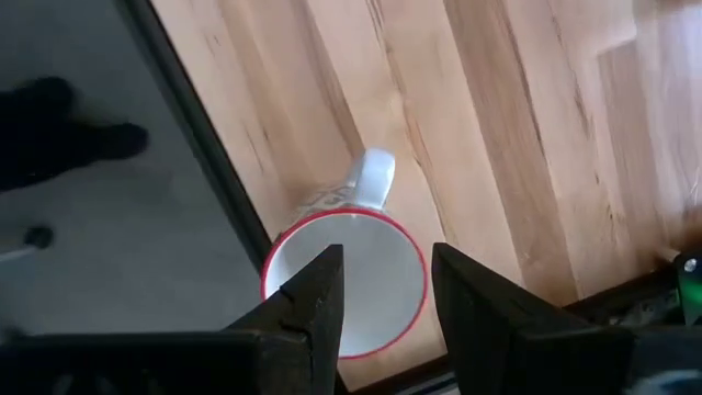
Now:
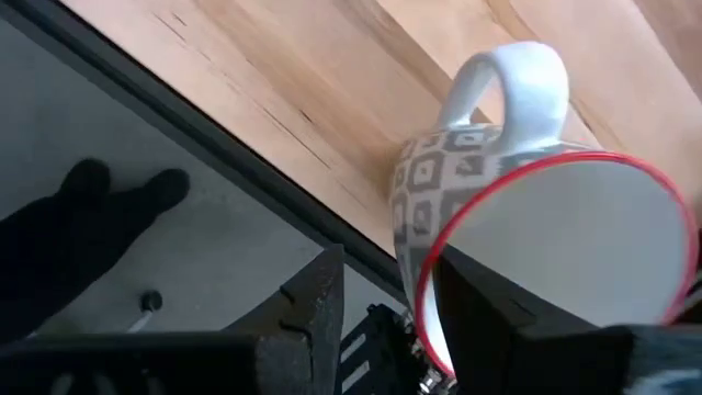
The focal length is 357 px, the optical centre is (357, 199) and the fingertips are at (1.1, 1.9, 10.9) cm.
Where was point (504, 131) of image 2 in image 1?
[354, 191]
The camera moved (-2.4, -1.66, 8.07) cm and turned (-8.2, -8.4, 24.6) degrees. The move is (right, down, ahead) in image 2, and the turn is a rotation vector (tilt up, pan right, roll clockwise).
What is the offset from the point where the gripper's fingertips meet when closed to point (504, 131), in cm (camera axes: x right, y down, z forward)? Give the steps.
In image 1: (354, 191)
Lens distortion: small
Corrected for the turn = (354, 191) rotated by (8.2, 8.4, -24.6) degrees = (391, 131)
Parallax in x = 391 - 504 = -113 px
Pixels from centre = 391 - 357 = 34 px
Depth = (focal length * move right - pixels from centre * move ahead) / parallax = (357 * (-2.4) - 34 * 8.07) / (-113) = (-856.8 - 274.38) / (-113) = -1131.18 / (-113) = 10.0 cm
Right of the camera = (x - centre x) * depth / focal length = (504 - 357) * 10.0 / 357 = 4.1 cm
Down from the camera = (y - centre y) * depth / focal length = (131 - 199) * 10.0 / 357 = -1.9 cm
From the fingertips = (right, down, depth) - fingertips = (4.1, -1.9, 10.0) - (1.1, 1.9, 10.9) = (3.0, -3.8, -0.9) cm
Is that point where the fingertips would close? no
